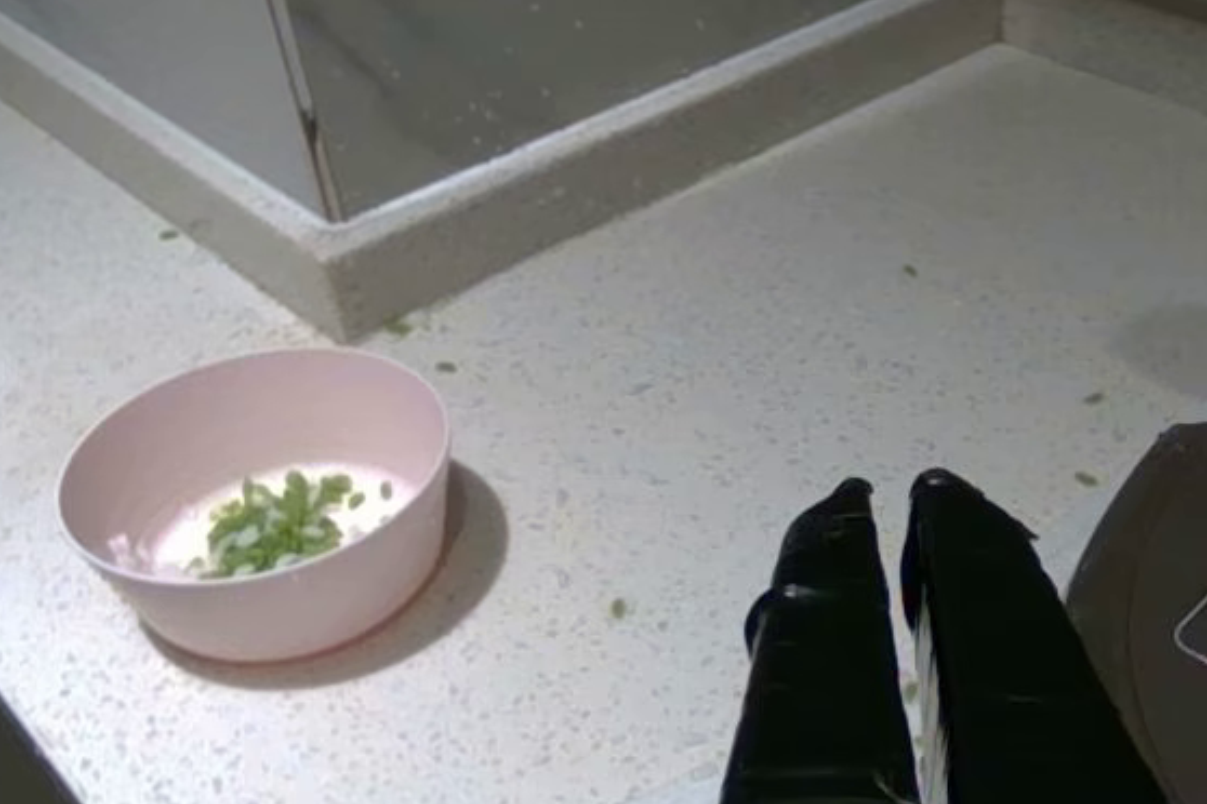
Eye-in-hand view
Scanning this image left to right, as in English, would you reach the pale pink bowl at pixel 264,413 after or before the centre? Before
Which side edge of the image is the pale pink bowl at pixel 264,413 close to, right or left? Left
